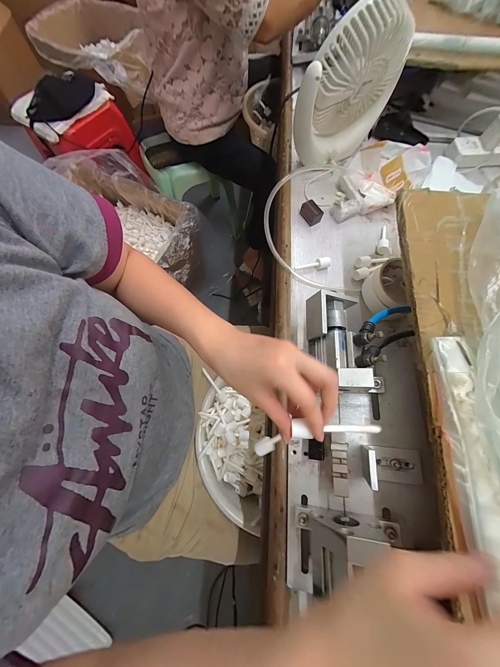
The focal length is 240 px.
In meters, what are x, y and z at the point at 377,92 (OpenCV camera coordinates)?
(0.224, -0.422, 0.425)

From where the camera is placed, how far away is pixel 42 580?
0.509 ft

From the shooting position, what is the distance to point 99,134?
0.948m

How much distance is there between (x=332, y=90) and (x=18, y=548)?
62.1 cm

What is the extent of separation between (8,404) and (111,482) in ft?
0.348

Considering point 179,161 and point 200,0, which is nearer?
point 200,0

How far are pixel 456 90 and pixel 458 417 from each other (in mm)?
793

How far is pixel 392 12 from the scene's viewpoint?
13.68 inches

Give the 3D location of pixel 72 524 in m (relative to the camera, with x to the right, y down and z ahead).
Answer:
(-0.127, 0.136, 0.173)

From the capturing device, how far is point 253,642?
164mm

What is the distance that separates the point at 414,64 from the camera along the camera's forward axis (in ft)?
1.535

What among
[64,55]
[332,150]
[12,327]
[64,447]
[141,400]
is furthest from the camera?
[64,55]

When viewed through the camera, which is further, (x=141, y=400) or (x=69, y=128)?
(x=69, y=128)

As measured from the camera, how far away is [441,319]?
25.6 cm

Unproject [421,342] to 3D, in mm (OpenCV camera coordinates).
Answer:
(175, 9, 247)

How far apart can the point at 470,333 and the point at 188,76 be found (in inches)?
34.56

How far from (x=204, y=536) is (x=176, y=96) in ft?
3.554

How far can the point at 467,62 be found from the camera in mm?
460

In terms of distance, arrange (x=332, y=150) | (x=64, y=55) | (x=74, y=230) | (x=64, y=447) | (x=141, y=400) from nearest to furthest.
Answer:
(x=64, y=447) → (x=74, y=230) → (x=141, y=400) → (x=332, y=150) → (x=64, y=55)

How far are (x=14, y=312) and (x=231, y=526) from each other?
495mm

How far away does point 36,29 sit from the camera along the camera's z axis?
1.077m

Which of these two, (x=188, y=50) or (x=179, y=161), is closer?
(x=188, y=50)

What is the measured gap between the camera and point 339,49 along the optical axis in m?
0.345
